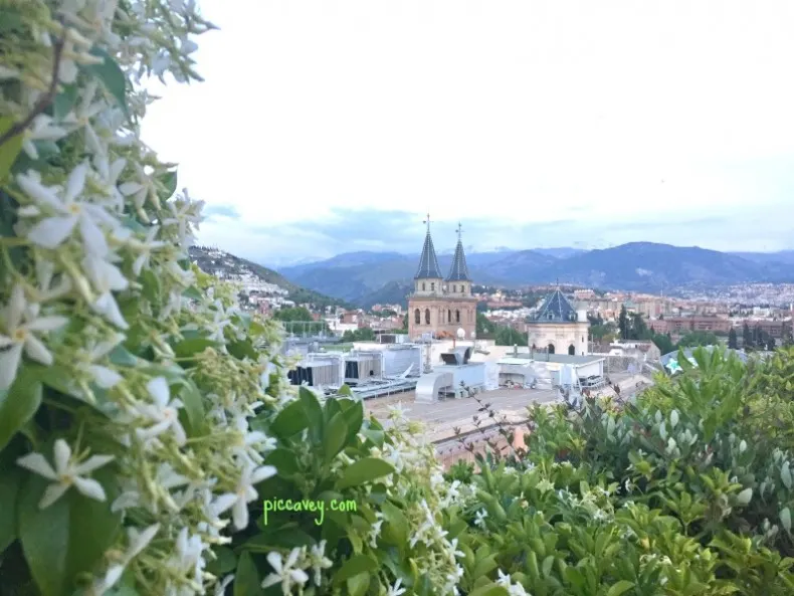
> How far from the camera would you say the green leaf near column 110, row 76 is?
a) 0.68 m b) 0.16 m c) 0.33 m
c
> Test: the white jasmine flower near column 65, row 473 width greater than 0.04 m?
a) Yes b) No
b
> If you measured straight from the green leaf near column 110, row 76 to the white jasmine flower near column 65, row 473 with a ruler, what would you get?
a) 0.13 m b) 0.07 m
a
